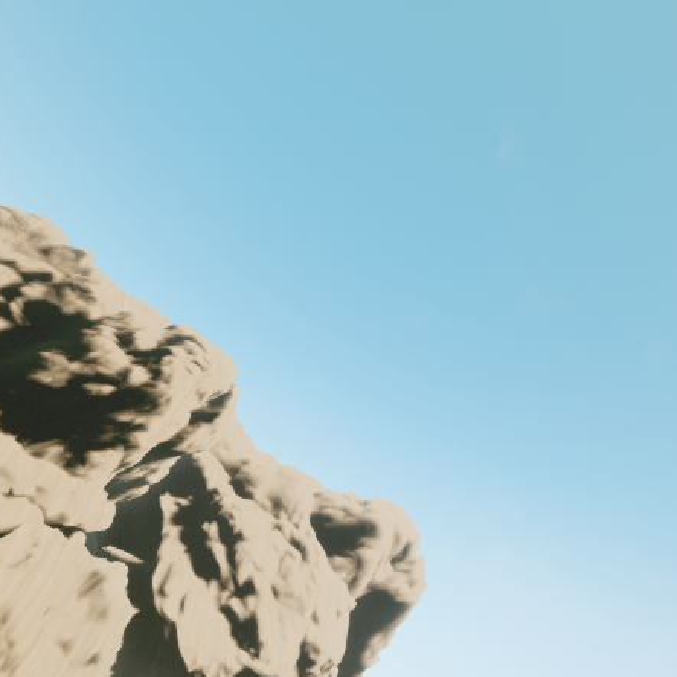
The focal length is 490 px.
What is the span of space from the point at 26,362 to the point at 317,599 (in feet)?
132

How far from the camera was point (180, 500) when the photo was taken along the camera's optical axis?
64.0 m

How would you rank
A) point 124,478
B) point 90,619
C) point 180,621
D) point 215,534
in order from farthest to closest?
point 215,534, point 124,478, point 180,621, point 90,619

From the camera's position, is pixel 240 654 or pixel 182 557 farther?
pixel 182 557

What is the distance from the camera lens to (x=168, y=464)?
57212 mm

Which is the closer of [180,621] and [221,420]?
[180,621]

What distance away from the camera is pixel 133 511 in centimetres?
6457

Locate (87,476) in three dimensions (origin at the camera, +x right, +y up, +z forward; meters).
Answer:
(-19.64, -10.63, 42.00)

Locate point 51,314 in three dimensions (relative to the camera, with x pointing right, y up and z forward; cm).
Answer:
(-2673, 257, 4844)

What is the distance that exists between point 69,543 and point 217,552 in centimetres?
2126

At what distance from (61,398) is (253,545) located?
2863 cm

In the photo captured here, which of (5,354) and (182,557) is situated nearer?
(5,354)

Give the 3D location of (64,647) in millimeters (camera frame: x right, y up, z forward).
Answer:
(-19534, -22039, 39750)

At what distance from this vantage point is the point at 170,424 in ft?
161

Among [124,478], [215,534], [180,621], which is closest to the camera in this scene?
[180,621]

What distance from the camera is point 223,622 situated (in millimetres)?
51610

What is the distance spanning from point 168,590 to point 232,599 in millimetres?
7074

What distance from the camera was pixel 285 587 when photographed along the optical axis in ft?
190

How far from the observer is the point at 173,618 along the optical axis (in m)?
48.3

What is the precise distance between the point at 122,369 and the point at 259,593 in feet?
94.2

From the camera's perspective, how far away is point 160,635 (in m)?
48.5

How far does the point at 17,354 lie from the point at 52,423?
6.79 metres

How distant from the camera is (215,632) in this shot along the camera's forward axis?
164ft
